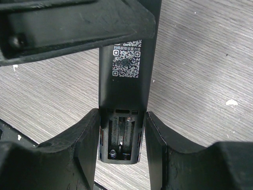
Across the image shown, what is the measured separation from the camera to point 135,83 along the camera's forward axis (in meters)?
0.126

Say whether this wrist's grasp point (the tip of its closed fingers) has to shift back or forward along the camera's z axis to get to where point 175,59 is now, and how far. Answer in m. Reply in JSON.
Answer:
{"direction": "forward", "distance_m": 0.031}

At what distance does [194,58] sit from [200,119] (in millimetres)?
66

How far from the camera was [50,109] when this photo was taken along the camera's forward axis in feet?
0.794

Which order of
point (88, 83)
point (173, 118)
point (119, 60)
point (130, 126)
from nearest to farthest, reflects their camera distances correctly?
point (119, 60), point (130, 126), point (173, 118), point (88, 83)

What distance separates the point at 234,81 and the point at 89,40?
0.496 feet

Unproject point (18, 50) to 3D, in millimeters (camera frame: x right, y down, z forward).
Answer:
(-52, -22, 81)

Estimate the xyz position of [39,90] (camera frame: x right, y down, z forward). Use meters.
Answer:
(-0.123, -0.006, 0.240)

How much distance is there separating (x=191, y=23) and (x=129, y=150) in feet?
0.445

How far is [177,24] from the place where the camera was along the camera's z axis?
173 millimetres

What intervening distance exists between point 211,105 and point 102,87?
0.401 ft

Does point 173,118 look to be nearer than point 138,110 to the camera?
No

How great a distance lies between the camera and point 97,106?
220 mm

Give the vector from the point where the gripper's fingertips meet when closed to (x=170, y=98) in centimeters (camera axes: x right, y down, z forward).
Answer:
(5.2, -1.4, 4.2)

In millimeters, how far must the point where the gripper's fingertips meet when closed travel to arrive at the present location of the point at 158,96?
62

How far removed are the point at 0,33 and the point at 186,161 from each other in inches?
3.49

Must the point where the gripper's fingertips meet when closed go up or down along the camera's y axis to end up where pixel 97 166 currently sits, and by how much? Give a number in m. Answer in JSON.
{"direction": "down", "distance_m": 0.021}

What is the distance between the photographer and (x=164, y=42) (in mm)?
180

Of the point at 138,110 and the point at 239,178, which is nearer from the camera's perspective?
the point at 239,178

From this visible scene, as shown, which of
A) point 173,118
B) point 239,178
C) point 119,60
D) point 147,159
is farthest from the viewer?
point 173,118

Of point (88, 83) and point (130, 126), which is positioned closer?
point (130, 126)

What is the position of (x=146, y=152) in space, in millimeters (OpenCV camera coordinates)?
(10, 28, 84)

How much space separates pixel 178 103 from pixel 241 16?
10.1cm

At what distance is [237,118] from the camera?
0.178 m

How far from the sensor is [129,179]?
233 millimetres

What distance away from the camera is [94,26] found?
0.091 meters

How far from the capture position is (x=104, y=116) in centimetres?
12.8
